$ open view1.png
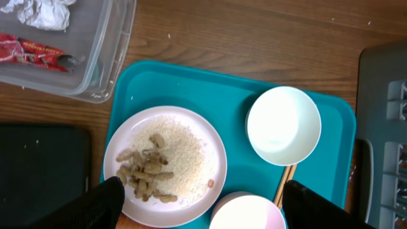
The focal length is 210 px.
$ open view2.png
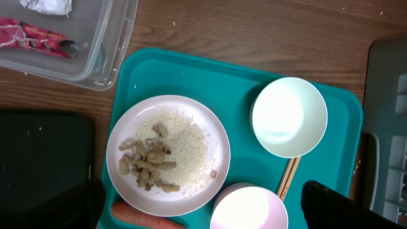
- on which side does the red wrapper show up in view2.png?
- left
